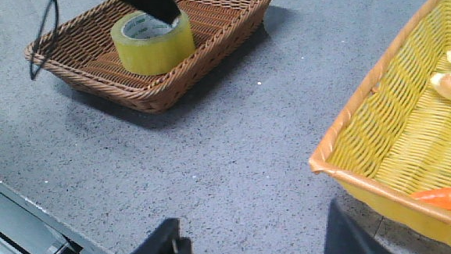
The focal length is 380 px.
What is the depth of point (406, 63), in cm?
45.5
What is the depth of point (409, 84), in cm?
45.2
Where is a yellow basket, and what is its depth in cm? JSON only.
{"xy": [399, 141], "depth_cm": 41.0}
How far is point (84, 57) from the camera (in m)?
0.589
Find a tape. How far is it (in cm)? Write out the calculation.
Location: (152, 45)
Opposite edges: (116, 50), (190, 32)
Size in the image = sqrt((190 - 116)^2 + (50 - 32)^2) = 76 px
Real size ≈ 10.5 cm
Distance = focal length * real size / size in the image = 380 * 10.5 / 76 = 52.5 cm
